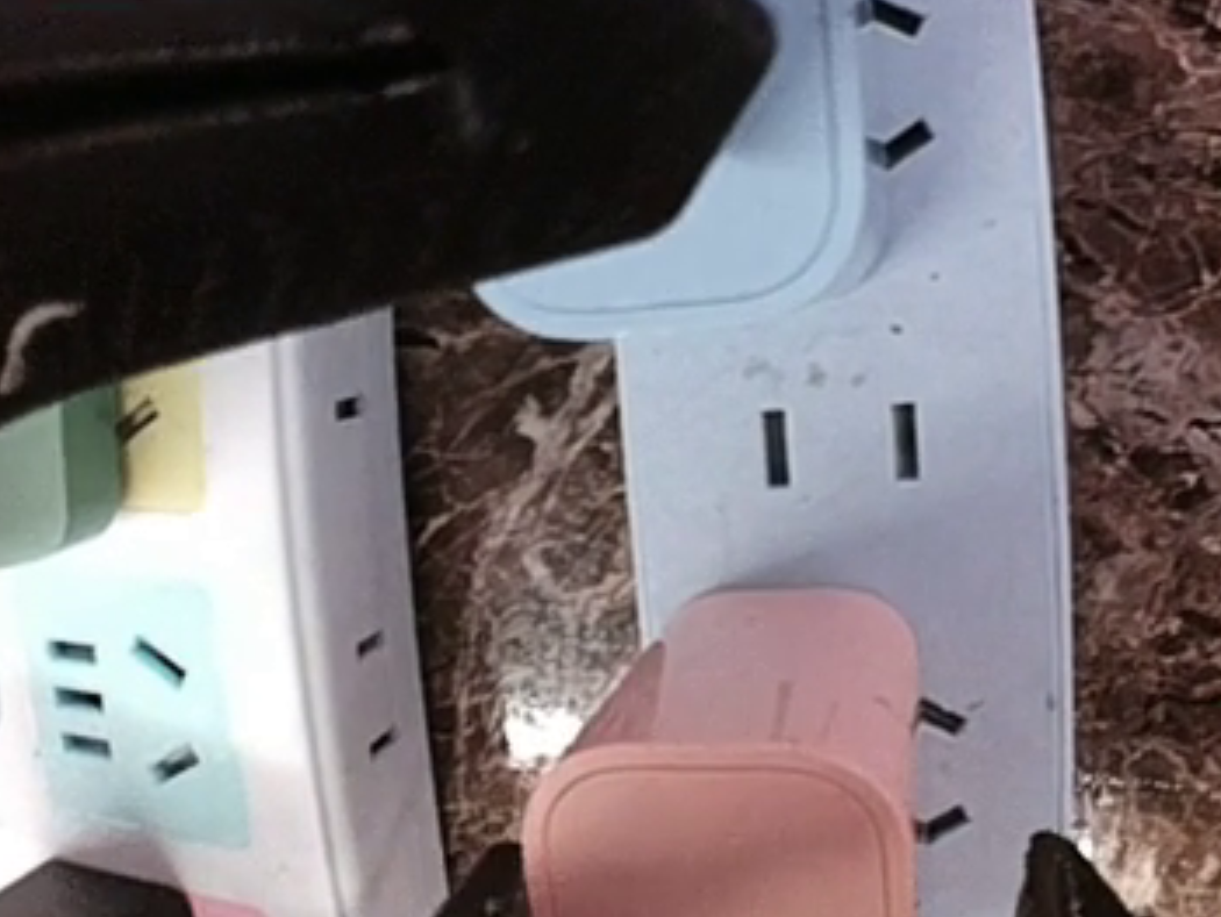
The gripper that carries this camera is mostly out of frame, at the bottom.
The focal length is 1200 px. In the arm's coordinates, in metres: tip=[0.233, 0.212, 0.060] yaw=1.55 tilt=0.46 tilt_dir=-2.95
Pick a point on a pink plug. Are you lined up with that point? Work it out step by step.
Pink plug: pixel (727, 845)
Going straight down, the gripper lands at: (778, 898)
Error right in the picture ≈ -0.001 m
Error up in the picture ≈ 0.015 m
Picture right, in the arm's axes = (cos(yaw), sin(yaw)) = (cos(1.55), sin(1.55)) = (0.021, 1.000)
Picture up, in the arm's axes = (-sin(yaw), cos(yaw)) = (-1.000, 0.021)
Move = error right × picture right + error up × picture up = -0.001 × (0.021, 1.000) + 0.015 × (-1.000, 0.021) = (-0.015, -0.001) m
Goal = tip + move = (0.233, 0.212) + (-0.015, -0.001) = (0.218, 0.211) m
Length of the move = √((-0.015)² + (-0.001)²) = 0.015 m
Lined up (within 0.02 m)? 0.015 < 0.02, so yes
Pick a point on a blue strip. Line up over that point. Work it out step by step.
Blue strip: pixel (894, 448)
Going straight down, the gripper lands at: (778, 898)
Error right in the picture ≈ 0.009 m
Error up in the picture ≈ 0.037 m
Picture right, in the arm's axes = (cos(yaw), sin(yaw)) = (cos(1.55), sin(1.55)) = (0.021, 1.000)
Picture up, in the arm's axes = (-sin(yaw), cos(yaw)) = (-1.000, 0.021)
Move = error right × picture right + error up × picture up = 0.009 × (0.021, 1.000) + 0.037 × (-1.000, 0.021) = (-0.037, 0.010) m
Goal = tip + move = (0.233, 0.212) + (-0.037, 0.010) = (0.196, 0.222) m
Length of the move = √((-0.037)² + 0.010²) = 0.038 m
Lined up to begin with (within 0.02 m)? 0.038 ≥ 0.02, so no
